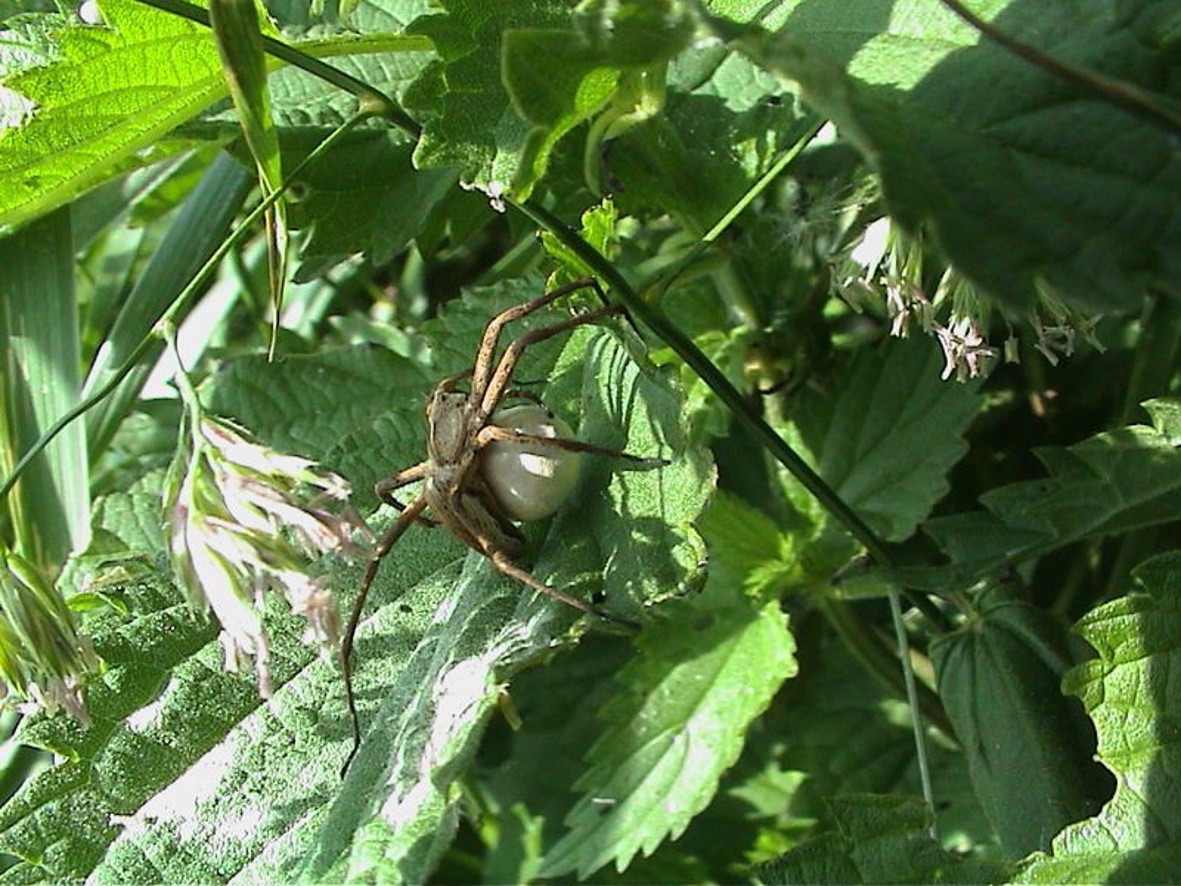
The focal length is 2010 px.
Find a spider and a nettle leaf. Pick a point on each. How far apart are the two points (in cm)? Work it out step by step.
Spider: at (490, 464), depth ≈ 17.7 cm
Nettle leaf: at (673, 727), depth ≈ 20.9 cm
Gap in the image plane ≈ 3.3 cm
Depth gap = 20.9 − 17.7 = 3.2 cm
Total distance = √(gap in the image plane² + depth gap²) = √(3.3² + 3.2²) = 4.6 cm
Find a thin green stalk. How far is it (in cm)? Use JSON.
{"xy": [722, 393], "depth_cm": 18.3}
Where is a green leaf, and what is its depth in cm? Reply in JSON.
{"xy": [163, 290], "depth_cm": 23.3}
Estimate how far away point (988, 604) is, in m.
0.20
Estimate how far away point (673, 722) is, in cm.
20.9
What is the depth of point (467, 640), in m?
0.18
